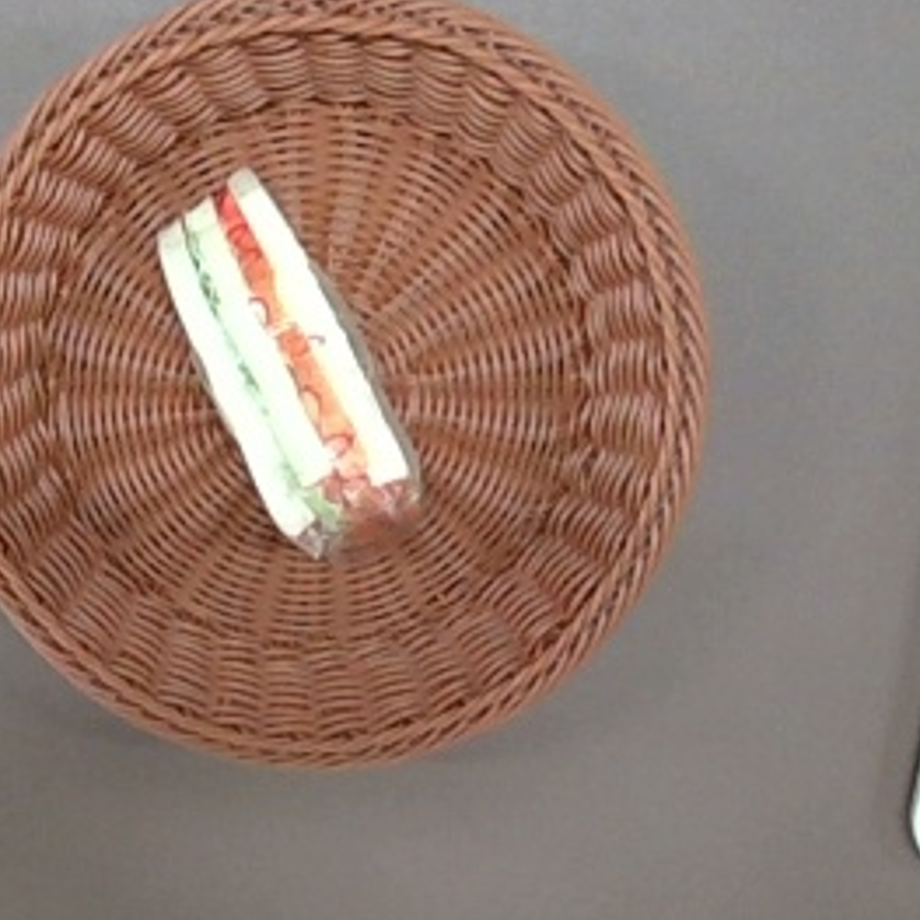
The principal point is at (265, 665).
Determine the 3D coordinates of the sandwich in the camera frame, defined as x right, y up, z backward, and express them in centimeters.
(0.8, 10.3, -46.4)

